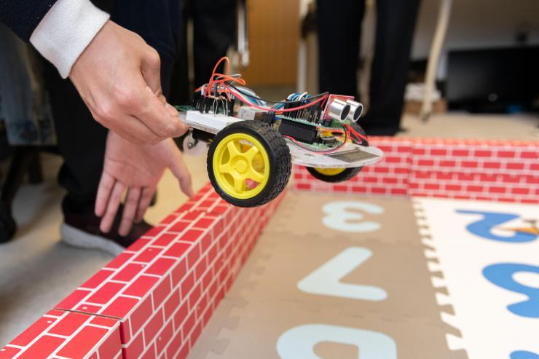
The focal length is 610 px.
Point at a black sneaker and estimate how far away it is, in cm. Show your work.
Location: (95, 237)
Edge pixels: (60, 229), (147, 231)
Span in the image = √((147 − 60)² + (231 − 229)²) = 87 px
Physical span ≈ 15.0 cm
Depth = focal length × physical span / span in the image = 610 × 15.0 / 87 = 105.2 cm
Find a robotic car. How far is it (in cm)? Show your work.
Location: (272, 137)
Edge pixels: (188, 132), (382, 152)
Span in the image = √((382 − 188)² + (152 − 132)²) = 195 px
Physical span ≈ 16.6 cm
Depth = focal length × physical span / span in the image = 610 × 16.6 / 195 = 51.9 cm
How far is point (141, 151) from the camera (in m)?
0.758
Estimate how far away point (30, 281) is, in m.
0.939
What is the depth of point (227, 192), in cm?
51.7
